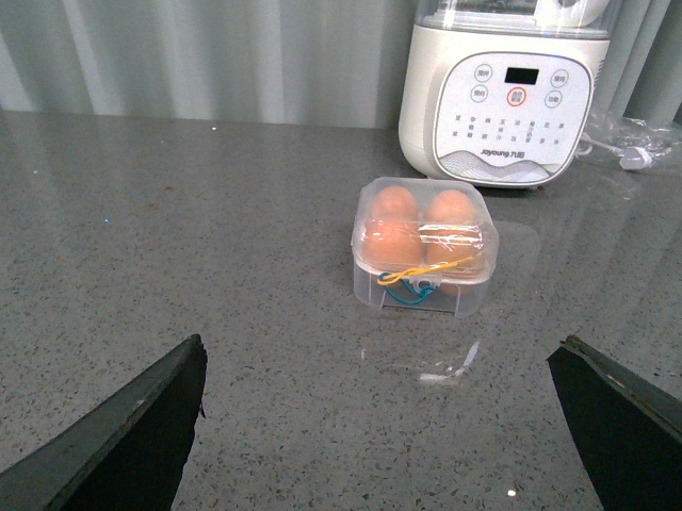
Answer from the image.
Please tell me the depth of the spot at pixel (530, 400) as seen from the camera. [cm] No need to be exact.
Answer: In camera coordinates, the spot at pixel (530, 400) has a depth of 24 centimeters.
Report the depth value at the spot at pixel (218, 452). [cm] No need to be exact.
Answer: The spot at pixel (218, 452) lies at roughly 21 centimeters from the camera.
need distance the spot at pixel (581, 52) to the spot at pixel (530, 400)
[cm] No need to be exact.
Answer: Taking depth into account, the spot at pixel (581, 52) and the spot at pixel (530, 400) are 35 centimeters apart.
Determine whether the spot at pixel (616, 77) is positioned farther from the camera than the spot at pixel (282, 447).
Answer: yes
Along the viewing direction, how far away is the spot at pixel (581, 52)? [cm] No need to be exact.
Answer: The image puts the spot at pixel (581, 52) at a depth of 40 centimeters.
Quick check: how far is the spot at pixel (393, 330) from the spot at pixel (282, 447)? [cm] No need to be exact.
Answer: The straight-line distance between the spot at pixel (393, 330) and the spot at pixel (282, 447) is 11 centimeters.
